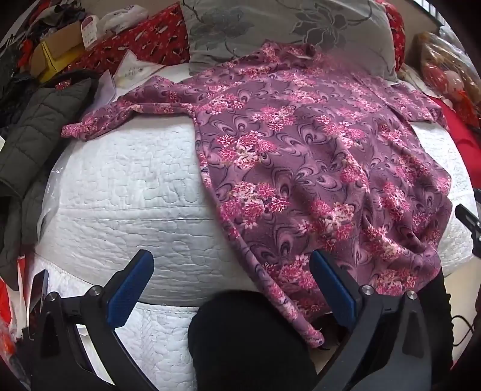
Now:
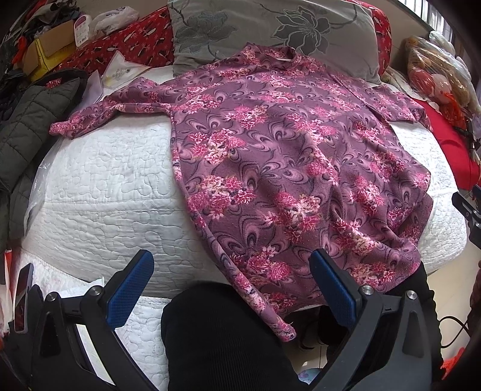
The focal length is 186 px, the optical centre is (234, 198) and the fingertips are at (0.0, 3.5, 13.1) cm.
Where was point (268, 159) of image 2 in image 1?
[301, 165]
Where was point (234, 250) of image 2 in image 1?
[267, 259]
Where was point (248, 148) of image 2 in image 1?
[280, 152]
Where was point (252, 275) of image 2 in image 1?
[284, 284]
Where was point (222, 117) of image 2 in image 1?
[249, 118]
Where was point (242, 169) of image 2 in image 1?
[275, 175]
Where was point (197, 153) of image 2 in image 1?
[226, 158]
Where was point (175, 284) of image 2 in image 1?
[203, 293]
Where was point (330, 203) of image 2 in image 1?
[362, 211]
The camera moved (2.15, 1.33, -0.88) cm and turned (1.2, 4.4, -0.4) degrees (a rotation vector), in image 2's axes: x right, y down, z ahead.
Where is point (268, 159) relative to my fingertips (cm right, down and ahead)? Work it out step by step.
Same point in image 1: (301, 165)
Lens distortion: too large to triangulate
Estimated depth ≈ 22.7 cm
Right of the camera ≈ 4.3 cm
Down from the camera ≈ -4.9 cm
Offset = (right, down, depth) − fingertips = (4.3, -4.9, 22.7) − (0.0, 3.5, 13.1) = (4.3, -8.4, 9.6) cm
If I closed now, would that point be between the fingertips? no
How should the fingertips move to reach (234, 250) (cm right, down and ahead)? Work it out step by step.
Same point in image 1: (267, 259)
Lens distortion: too large to triangulate
Estimated depth ≈ 19.9 cm
Right of the camera = (x − centre x) × depth ÷ focal length = (234 − 234) × 19.9 ÷ 186 = 0.0 cm
Down from the camera = (y − centre y) × depth ÷ focal length = (250 − 198) × 19.9 ÷ 186 = 5.6 cm
Offset = (right, down, depth) − fingertips = (0.0, 5.6, 19.9) − (0.0, 3.5, 13.1) = (0.0, 2.1, 6.8) cm
If I closed now, would that point be between the fingertips? no
